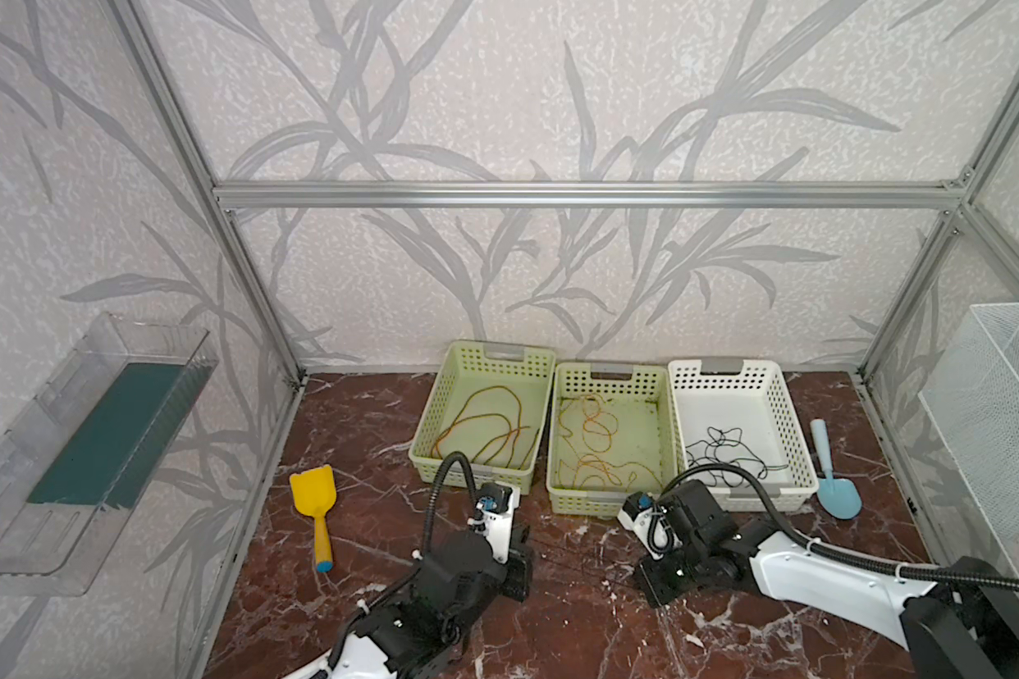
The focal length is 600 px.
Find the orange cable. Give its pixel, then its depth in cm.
(589, 427), 114.1 cm
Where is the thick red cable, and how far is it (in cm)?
(436, 448), 109.6 cm
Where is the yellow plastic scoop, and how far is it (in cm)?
(315, 489), 104.2 cm
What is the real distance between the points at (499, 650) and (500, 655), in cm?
0.9
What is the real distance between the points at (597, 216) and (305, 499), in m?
0.690
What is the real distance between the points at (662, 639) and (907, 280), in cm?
79.0
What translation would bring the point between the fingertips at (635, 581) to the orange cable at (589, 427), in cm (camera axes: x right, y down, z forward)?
-5.5, -22.9, 23.9
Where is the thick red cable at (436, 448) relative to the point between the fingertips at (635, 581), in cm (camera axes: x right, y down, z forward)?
-33.6, -19.0, 19.4
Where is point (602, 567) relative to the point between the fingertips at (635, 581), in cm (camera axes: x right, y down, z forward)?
-4.4, -0.7, 6.4
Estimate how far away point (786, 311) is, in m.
1.185
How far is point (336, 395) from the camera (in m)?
1.203
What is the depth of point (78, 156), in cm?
72.2
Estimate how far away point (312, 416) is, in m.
1.167
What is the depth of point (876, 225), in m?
1.037
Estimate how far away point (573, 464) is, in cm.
103.7
